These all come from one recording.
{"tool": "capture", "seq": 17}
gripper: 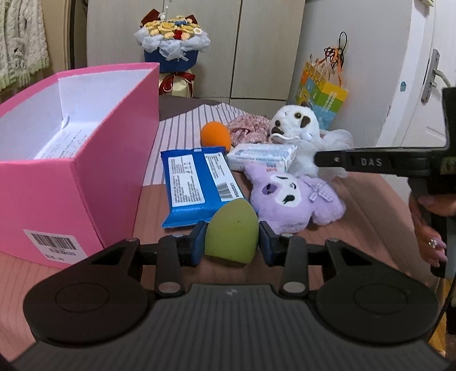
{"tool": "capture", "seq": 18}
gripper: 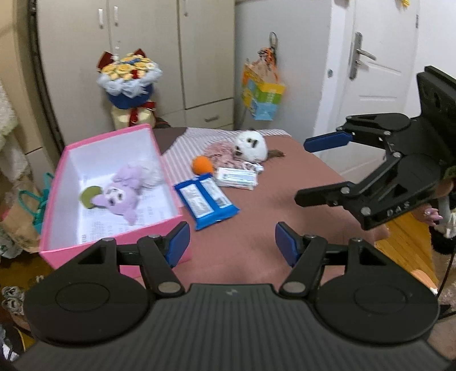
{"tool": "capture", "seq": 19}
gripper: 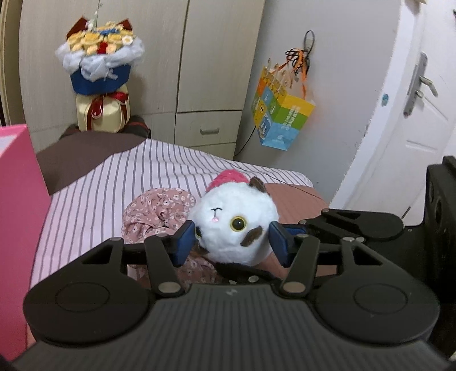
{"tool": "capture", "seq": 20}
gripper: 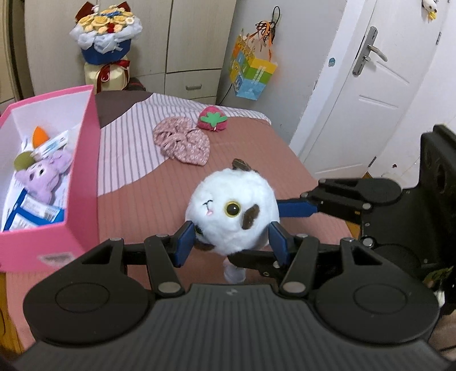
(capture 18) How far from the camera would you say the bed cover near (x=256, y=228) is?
36.1 cm

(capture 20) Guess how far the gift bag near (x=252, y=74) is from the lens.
75.9 cm

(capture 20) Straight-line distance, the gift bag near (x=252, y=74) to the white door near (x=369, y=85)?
52.7 cm

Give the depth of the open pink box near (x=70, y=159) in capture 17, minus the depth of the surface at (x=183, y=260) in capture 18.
-22.5 cm

